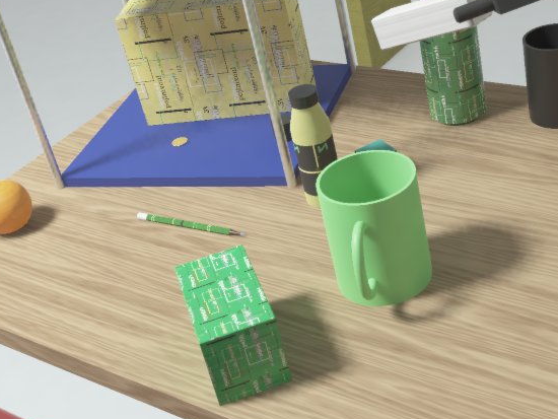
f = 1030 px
Q: Hey, which is nearer the camera, the pencil at (188,224) or the block at (426,17)?
A: The block.
Q: Quick one: depth of the box at (233,325) (inches)?
A: Approx. 33.8 in.
Q: Could you estimate how far the mug at (375,227) is from the camera (inches)?
A: Approx. 35.6 in.
